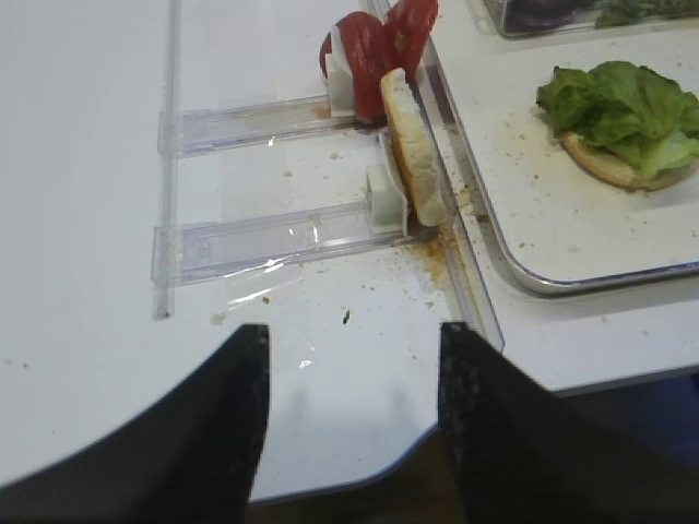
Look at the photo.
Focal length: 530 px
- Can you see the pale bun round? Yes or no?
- Yes
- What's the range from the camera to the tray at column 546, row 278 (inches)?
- 12.8 inches
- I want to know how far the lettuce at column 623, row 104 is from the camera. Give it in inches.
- 13.8 inches
